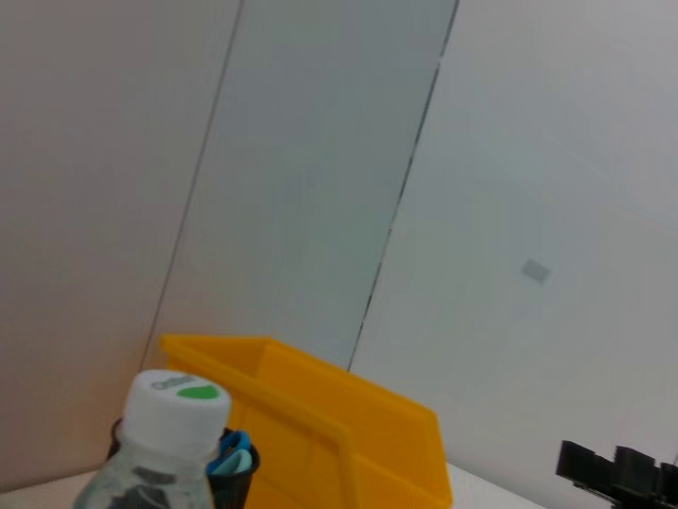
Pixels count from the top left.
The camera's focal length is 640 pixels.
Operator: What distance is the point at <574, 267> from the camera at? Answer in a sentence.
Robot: The z-distance from the camera to the point at <574, 267> is 78 cm.
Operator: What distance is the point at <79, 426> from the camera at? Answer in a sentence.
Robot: The z-distance from the camera to the point at <79, 426> is 49 cm.
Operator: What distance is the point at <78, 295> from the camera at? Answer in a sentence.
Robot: The z-distance from the camera to the point at <78, 295> is 46 cm.
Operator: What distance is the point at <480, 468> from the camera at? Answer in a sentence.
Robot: The z-distance from the camera to the point at <480, 468> is 82 cm.
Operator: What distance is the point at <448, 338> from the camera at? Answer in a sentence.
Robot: The z-distance from the camera to the point at <448, 338> is 84 cm.
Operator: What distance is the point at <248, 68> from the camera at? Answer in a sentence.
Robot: The z-distance from the camera to the point at <248, 68> is 54 cm.
